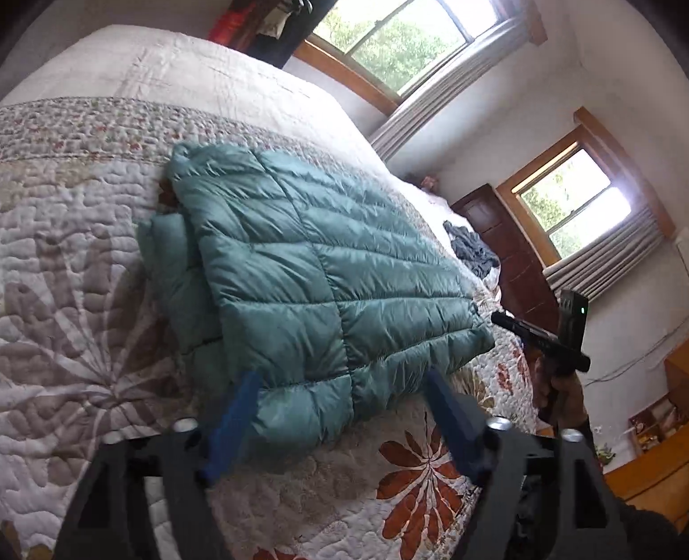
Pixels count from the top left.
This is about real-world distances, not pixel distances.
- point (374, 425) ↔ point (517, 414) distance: 0.46 m.
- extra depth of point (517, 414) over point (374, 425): 0.23 m.
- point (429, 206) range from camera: 2.21 m.
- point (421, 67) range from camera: 1.82 m.
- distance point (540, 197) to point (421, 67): 1.78 m.
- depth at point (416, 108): 1.92 m.
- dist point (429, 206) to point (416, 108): 0.87 m.
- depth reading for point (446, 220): 2.26 m.
